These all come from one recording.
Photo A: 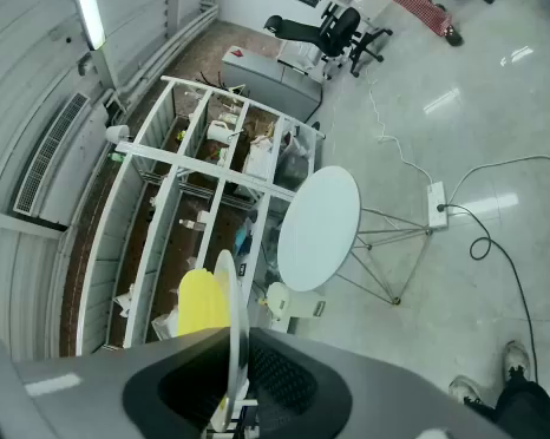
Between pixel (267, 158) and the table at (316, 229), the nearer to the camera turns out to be the table at (316, 229).
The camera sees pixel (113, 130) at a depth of 1.2m.
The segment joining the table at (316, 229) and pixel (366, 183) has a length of 0.9m.
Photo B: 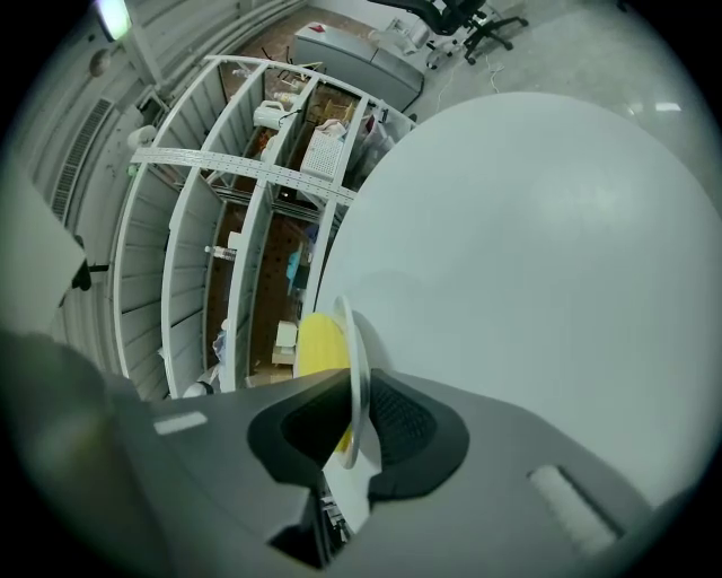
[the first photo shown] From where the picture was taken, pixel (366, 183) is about 1.4m away.
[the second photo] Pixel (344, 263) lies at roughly 0.3m from the camera.
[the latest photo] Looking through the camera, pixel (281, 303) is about 1.5m away.
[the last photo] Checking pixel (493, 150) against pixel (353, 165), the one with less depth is pixel (493, 150).
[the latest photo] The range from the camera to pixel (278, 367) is 1.1m.
